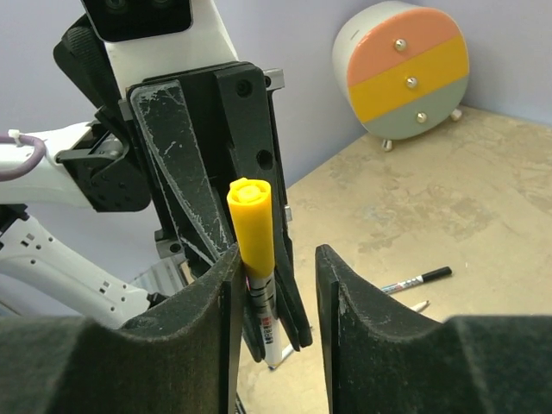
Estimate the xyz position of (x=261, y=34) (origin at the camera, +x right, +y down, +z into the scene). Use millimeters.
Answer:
(-28, -341, 742)

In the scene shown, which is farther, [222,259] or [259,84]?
[259,84]

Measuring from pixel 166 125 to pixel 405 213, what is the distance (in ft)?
1.861

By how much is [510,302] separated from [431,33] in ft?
1.547

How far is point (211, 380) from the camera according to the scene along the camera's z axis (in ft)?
0.254

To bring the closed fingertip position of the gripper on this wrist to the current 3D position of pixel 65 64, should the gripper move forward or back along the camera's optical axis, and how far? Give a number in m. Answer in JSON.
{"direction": "forward", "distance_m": 0.089}

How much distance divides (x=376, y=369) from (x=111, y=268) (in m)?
0.848

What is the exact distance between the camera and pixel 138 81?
178 millimetres

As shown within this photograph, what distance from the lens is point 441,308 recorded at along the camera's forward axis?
50.2cm

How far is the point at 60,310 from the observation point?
30.76 inches

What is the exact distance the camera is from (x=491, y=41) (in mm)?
689

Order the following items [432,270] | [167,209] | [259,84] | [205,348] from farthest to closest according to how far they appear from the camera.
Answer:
[432,270]
[167,209]
[259,84]
[205,348]

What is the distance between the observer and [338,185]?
787 millimetres

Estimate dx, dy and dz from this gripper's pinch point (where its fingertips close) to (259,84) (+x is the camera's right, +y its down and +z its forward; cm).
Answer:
(-1.0, -7.2, 1.8)

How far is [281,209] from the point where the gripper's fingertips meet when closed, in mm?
51

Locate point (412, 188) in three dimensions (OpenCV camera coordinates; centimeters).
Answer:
(25.6, -3.5, 69.0)

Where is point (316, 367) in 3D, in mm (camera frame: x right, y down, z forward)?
(58, 226, 516)

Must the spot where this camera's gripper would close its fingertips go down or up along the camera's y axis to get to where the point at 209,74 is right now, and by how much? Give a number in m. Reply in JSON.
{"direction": "up", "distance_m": 0.078}

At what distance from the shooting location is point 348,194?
755 millimetres

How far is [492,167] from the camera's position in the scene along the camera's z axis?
2.120ft

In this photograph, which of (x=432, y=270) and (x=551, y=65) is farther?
(x=551, y=65)

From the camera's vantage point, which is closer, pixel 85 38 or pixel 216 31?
pixel 216 31

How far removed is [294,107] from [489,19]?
0.406m

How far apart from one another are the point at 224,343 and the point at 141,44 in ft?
0.468

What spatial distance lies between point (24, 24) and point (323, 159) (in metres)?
0.636

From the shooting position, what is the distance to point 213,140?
0.176 m

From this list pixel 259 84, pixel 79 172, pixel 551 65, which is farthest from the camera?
pixel 551 65
